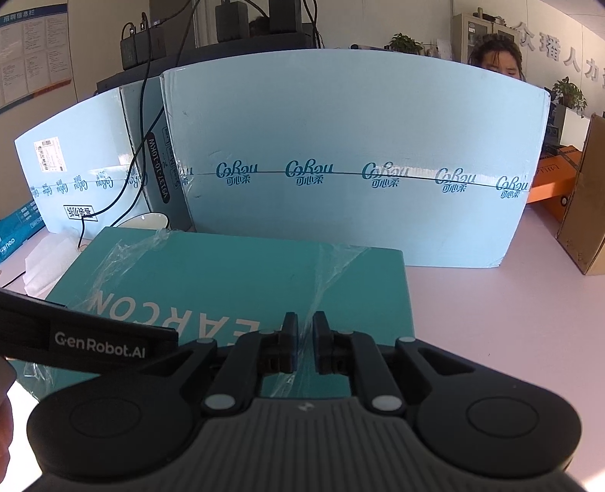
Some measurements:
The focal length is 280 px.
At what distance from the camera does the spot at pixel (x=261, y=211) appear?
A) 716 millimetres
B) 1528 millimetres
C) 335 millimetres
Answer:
C)
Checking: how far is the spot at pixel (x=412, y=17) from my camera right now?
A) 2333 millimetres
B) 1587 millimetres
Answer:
A)
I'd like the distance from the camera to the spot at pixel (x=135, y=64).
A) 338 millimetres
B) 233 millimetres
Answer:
A)
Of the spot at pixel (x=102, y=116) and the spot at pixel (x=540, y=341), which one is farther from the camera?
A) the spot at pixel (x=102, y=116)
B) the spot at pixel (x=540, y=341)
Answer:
A)
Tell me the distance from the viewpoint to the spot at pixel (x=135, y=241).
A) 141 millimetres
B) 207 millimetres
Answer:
B)
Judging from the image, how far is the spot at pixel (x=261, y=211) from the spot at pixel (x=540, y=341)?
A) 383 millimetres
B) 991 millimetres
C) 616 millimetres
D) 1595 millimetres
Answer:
A)
